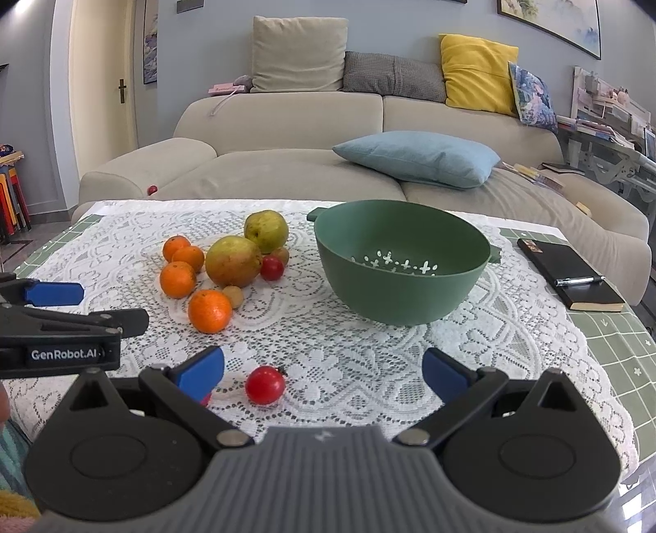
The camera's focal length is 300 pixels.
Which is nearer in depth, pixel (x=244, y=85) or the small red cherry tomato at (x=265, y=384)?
small red cherry tomato at (x=265, y=384)

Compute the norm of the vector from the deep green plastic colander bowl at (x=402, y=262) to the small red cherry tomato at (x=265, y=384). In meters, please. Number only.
0.275

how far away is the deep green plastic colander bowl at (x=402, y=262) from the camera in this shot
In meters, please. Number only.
0.426

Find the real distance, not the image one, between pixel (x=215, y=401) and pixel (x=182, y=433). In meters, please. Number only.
0.201

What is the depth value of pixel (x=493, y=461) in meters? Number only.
0.043

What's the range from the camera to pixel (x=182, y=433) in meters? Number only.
0.055

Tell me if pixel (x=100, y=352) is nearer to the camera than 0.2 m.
Yes

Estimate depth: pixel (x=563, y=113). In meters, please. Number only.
1.189

